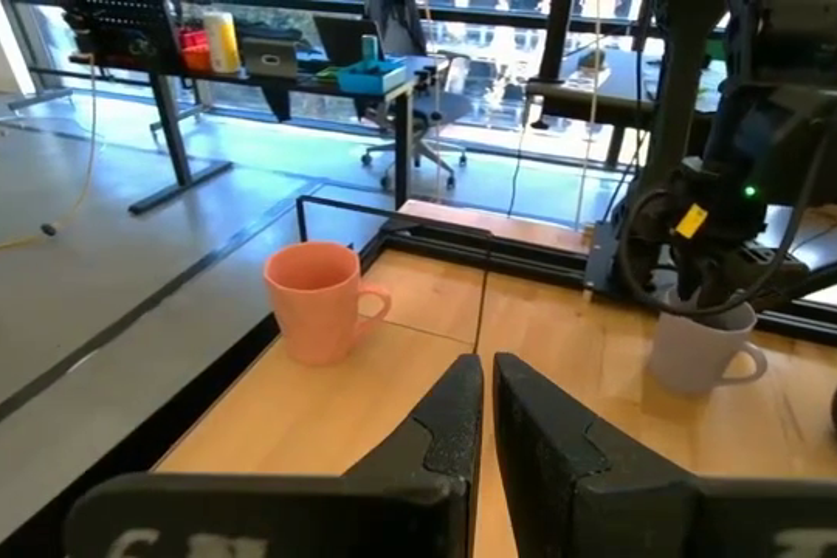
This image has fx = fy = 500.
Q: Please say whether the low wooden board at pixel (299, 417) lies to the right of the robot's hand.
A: no
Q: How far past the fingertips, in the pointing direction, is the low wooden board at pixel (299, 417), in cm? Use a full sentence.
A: The along-axis distance from the fingertips to the low wooden board at pixel (299, 417) works out to 28.9 centimeters.
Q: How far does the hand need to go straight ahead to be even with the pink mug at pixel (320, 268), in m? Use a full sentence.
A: The pink mug at pixel (320, 268) lies ahead of the gripper tips, along the gripper axis, by 0.392 meters.
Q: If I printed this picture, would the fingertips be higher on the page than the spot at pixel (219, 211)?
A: No.
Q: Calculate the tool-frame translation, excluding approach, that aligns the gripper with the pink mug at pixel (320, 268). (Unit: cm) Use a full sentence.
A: Aligning the claw with the pink mug at pixel (320, 268) in the gripper's frame takes 13.1 centimeters left and 10.5 centimeters down.
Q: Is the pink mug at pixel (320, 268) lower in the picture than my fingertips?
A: No.
